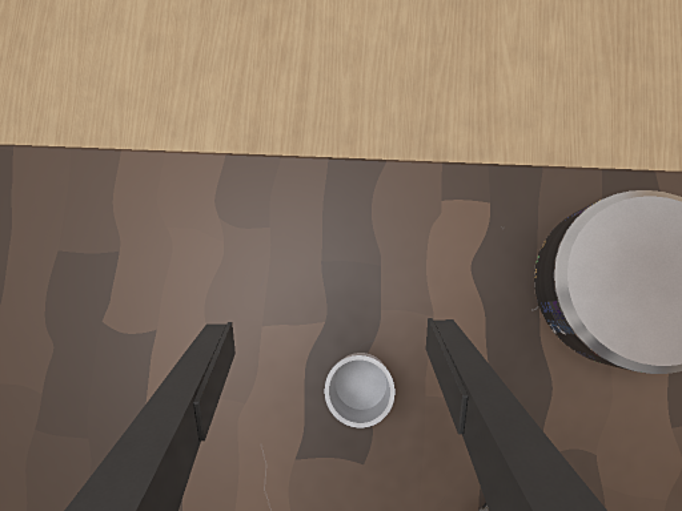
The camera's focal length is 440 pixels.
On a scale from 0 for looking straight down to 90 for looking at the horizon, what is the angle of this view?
approximately 8°

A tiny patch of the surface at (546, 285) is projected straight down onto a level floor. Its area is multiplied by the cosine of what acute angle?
approximately 90°

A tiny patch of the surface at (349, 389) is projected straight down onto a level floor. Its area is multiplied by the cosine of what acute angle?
approximately 0°

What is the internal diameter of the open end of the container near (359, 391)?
approximately 2.9 cm

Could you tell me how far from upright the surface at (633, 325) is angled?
approximately 90°

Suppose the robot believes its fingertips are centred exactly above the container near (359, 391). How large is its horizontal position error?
approximately 3.0 cm

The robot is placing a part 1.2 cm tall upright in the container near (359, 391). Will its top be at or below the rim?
yes

